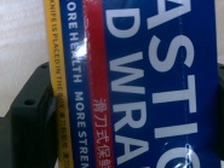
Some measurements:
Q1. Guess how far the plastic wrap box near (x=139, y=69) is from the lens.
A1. 8.1 cm

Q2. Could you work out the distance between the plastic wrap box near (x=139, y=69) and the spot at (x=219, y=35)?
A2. 7.8 cm

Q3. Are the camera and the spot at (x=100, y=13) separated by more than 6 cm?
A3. Yes

